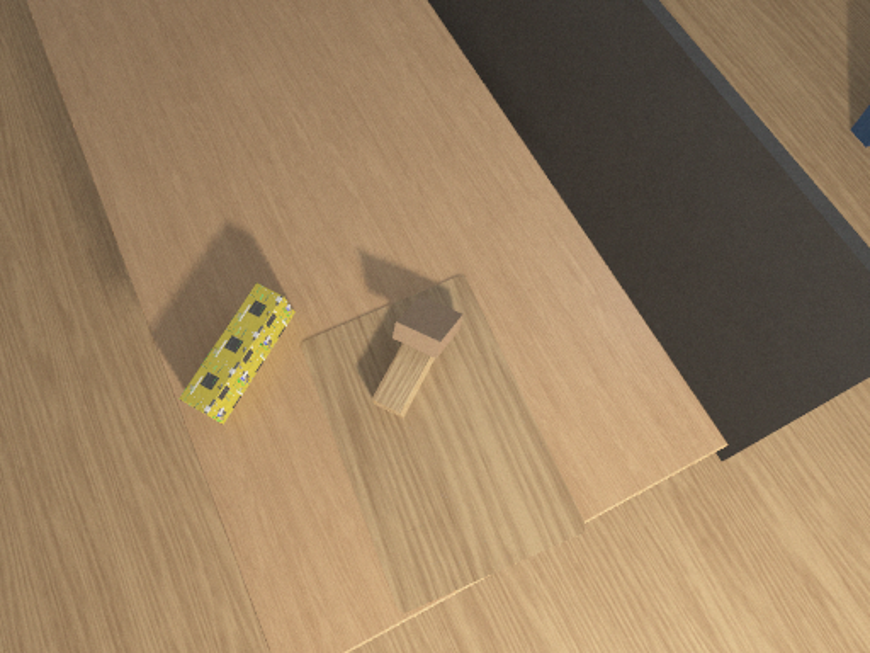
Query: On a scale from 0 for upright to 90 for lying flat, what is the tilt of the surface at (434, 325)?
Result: approx. 56°
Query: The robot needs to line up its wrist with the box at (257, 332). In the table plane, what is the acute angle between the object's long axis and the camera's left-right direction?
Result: approx. 61°
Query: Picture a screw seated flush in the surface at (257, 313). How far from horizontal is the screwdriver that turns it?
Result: approx. 89°
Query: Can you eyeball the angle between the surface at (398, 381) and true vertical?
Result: approx. 90°
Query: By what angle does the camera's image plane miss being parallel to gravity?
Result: approx. 69°
